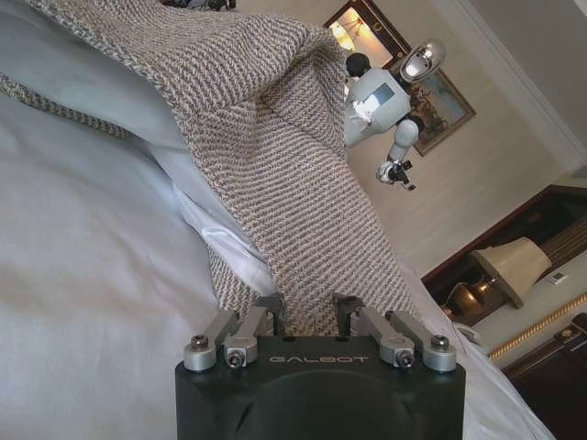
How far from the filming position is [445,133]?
3376 mm

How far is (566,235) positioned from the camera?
2.495 metres

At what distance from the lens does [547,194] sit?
3.229m

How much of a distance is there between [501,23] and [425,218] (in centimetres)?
177.4

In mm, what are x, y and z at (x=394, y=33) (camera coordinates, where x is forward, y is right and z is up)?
(3244, 966, 1728)

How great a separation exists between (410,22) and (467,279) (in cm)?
246.0

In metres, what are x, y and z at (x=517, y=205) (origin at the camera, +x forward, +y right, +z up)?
(3.402, 2.187, 0.164)

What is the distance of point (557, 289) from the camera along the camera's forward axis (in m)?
2.161

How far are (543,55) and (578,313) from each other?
210.6 centimetres

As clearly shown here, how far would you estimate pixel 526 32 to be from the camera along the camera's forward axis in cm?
279.7

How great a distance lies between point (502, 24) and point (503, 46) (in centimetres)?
23.6

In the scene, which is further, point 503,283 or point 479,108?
point 479,108

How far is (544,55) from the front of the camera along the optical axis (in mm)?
2824

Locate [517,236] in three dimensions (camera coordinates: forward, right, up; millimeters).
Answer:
(3280, 2109, -129)

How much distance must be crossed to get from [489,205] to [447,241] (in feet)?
1.695

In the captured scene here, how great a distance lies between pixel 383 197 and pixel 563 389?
223.0cm

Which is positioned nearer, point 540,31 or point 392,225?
point 540,31

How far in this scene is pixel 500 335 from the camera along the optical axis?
2.162 m

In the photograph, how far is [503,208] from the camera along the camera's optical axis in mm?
3424

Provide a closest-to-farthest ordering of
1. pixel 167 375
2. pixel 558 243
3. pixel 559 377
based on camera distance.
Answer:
pixel 167 375, pixel 559 377, pixel 558 243

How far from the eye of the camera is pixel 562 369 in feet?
5.395

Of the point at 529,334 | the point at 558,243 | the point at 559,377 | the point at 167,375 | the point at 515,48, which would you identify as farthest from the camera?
the point at 515,48

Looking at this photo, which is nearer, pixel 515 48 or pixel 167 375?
pixel 167 375
